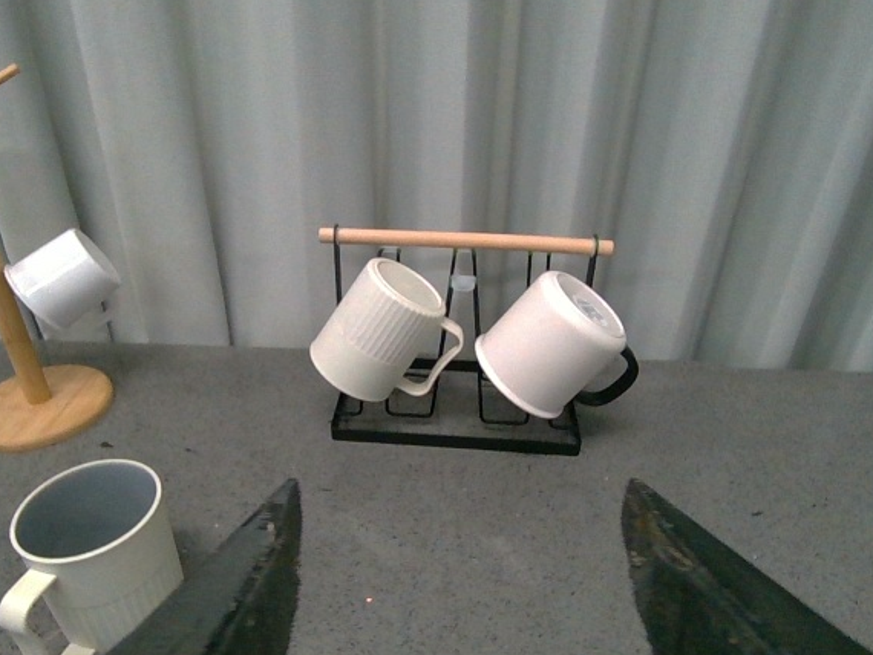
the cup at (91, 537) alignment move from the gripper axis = Left 21 centimetres / down 23 centimetres
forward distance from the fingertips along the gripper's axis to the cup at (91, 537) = 20 centimetres
